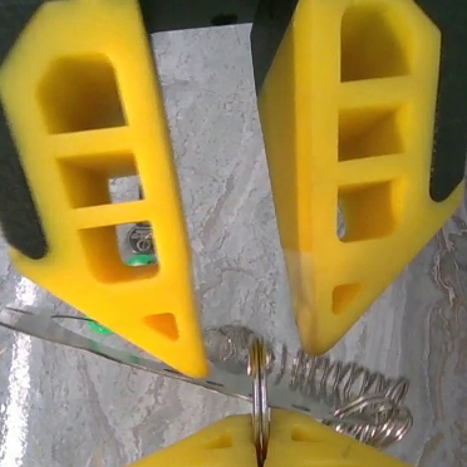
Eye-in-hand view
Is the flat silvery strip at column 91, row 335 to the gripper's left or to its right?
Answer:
left
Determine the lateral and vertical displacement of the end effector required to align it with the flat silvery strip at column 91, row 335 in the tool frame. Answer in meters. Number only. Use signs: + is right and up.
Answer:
[-0.085, -0.074]
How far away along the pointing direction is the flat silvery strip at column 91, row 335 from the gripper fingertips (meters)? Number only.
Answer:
0.141
